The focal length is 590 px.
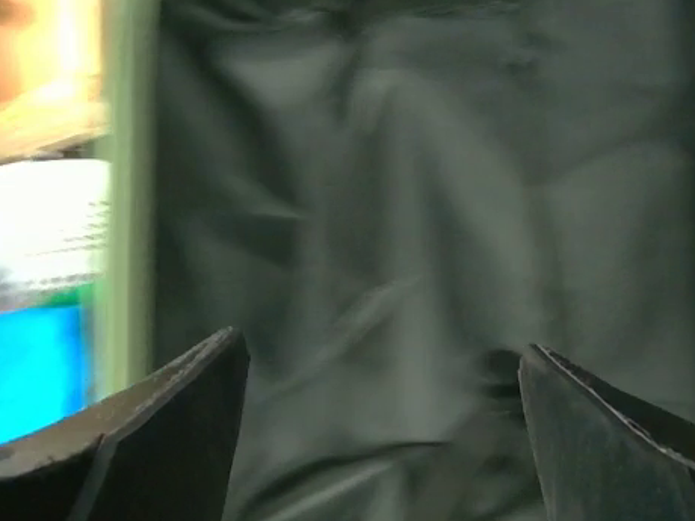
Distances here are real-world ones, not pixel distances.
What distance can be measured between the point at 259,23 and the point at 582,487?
34.7cm

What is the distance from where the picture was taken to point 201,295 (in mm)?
347

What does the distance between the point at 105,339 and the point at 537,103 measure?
247 millimetres

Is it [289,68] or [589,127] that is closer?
[589,127]

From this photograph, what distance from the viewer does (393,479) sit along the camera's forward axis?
0.981 feet

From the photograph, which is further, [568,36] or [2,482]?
[568,36]

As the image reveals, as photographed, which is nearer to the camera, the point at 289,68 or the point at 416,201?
the point at 416,201

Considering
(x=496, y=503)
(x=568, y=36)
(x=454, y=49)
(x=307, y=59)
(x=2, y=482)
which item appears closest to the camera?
(x=2, y=482)

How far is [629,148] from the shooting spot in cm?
27.4

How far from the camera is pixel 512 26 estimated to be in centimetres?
31.3

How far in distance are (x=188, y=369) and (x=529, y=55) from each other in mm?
260

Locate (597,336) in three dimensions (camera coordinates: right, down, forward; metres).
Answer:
(0.122, 0.037, 0.280)

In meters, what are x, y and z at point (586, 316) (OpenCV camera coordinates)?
(0.118, 0.027, 0.283)

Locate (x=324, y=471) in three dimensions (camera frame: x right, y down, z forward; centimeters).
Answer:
(-1.3, 11.6, 32.1)

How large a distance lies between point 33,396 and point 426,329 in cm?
21.7

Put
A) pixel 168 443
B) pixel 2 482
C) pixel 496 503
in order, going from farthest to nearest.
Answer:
pixel 496 503 → pixel 168 443 → pixel 2 482

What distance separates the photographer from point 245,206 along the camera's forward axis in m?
0.361

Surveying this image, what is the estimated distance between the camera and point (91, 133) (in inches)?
18.61

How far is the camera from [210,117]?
357 mm

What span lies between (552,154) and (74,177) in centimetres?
25.6

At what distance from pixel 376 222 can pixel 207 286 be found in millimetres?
105

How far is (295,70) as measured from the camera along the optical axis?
0.369m

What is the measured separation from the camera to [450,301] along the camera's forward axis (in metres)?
0.314
